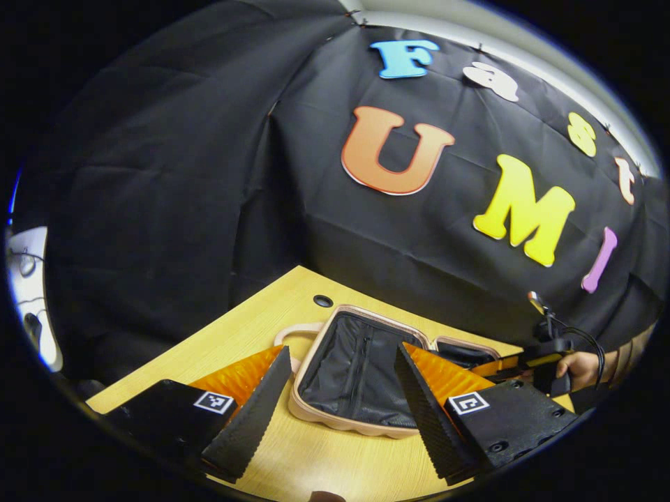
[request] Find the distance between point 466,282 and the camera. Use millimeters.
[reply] The depth is 533 mm.
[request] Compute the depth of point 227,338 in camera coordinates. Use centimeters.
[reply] Maybe 28.3 cm.
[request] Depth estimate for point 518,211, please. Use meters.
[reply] That's 0.450 m.
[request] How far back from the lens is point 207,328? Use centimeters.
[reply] Close to 28.3 cm.
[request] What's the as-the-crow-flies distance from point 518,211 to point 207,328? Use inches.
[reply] Just about 30.4 in.
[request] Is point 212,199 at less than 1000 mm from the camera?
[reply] yes
